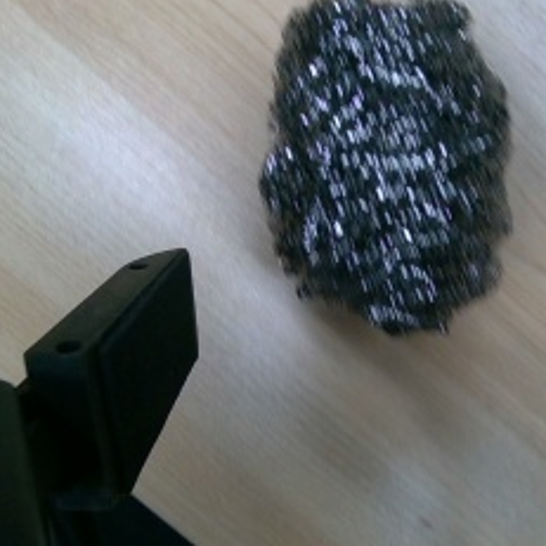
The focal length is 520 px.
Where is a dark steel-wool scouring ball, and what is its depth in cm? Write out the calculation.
Pixel: (384, 192)
Endpoints: (268, 159), (504, 159)
Span in pixels = 504 - 268 = 236 px
Actual span ≈ 4.5 cm
Distance from the camera = focal length · actual span / span in pixels = 520 · 4.5 / 236 = 9.9 cm
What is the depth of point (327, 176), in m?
0.092
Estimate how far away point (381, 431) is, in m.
0.147
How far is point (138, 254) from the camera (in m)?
0.145
